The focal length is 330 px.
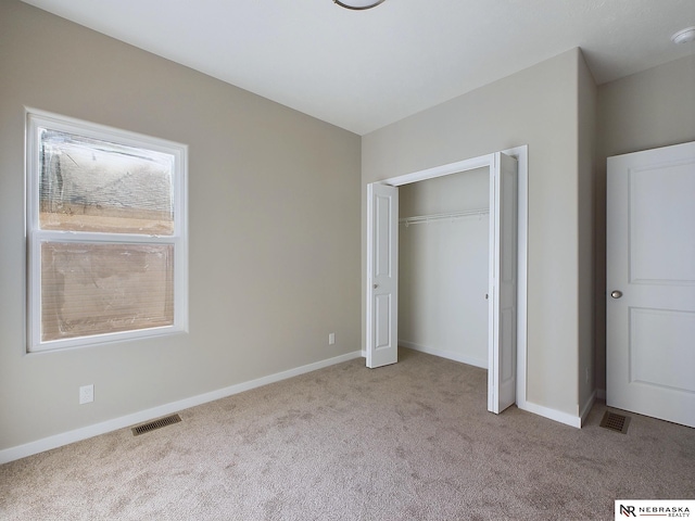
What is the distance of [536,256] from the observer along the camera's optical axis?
2766 mm

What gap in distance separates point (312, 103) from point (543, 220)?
2521mm

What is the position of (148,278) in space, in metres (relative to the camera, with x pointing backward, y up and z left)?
(-2.71, -0.15, 1.64)

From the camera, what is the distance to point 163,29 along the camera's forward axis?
7.80ft

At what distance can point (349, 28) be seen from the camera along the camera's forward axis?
7.70 ft

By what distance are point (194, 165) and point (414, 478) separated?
2.90 m

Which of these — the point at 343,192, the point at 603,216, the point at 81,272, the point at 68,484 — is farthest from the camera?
the point at 343,192

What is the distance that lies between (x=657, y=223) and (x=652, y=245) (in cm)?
19

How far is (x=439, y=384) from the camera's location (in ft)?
11.0

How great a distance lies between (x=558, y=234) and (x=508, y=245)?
14.5 inches

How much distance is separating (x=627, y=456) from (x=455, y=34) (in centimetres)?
310

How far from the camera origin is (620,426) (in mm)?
2521

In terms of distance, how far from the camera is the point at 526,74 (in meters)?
2.82

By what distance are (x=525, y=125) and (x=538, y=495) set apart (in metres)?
2.70

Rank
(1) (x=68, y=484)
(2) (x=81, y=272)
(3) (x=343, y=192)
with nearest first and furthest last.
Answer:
1. (1) (x=68, y=484)
2. (2) (x=81, y=272)
3. (3) (x=343, y=192)

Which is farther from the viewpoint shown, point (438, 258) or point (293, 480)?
point (438, 258)

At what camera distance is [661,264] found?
2.62 metres

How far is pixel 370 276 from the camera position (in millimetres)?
3828

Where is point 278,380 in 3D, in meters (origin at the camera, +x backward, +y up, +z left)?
(-3.45, -1.26, 0.72)

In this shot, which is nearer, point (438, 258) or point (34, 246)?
point (34, 246)

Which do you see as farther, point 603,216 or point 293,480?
point 603,216

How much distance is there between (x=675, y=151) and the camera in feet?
8.45

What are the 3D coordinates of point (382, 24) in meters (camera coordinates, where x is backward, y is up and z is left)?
(-2.30, 1.65, -0.25)
